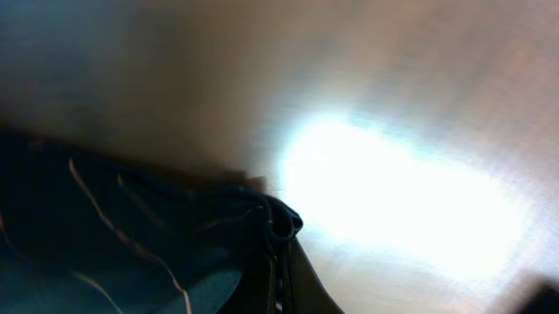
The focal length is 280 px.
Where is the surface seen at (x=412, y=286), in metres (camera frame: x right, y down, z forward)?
(0.058, 0.056, 0.120)

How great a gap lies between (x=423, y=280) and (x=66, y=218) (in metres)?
0.13

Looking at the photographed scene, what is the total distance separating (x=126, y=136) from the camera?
74mm

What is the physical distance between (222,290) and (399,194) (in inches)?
2.78

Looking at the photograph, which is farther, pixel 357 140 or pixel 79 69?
pixel 357 140

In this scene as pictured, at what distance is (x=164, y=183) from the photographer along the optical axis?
81 millimetres

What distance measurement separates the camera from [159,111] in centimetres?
7.4

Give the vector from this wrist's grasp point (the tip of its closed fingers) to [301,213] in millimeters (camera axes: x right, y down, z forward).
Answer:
(8, -16, 0)

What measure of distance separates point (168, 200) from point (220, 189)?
0.60 inches

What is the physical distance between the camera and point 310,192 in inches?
3.62

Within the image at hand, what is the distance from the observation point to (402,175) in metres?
0.10

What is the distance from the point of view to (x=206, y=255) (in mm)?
91

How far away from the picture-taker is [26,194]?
0.07 metres

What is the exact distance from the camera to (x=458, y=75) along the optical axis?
87 millimetres

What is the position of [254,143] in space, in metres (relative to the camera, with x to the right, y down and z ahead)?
(-0.006, -0.004, 0.082)

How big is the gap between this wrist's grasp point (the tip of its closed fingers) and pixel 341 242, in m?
0.03

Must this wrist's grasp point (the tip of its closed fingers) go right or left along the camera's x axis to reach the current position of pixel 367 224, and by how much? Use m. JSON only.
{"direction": "right", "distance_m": 0.033}

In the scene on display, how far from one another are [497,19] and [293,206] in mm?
83

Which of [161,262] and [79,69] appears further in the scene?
[161,262]

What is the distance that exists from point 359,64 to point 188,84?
1.85 inches

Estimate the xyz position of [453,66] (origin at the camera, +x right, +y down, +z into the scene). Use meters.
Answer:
(0.054, -0.027, 0.085)

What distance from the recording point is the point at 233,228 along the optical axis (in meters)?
0.09

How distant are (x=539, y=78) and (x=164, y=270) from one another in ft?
0.45

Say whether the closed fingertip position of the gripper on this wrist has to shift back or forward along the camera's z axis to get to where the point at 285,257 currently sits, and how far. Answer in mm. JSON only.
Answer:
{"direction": "back", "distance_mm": 17}
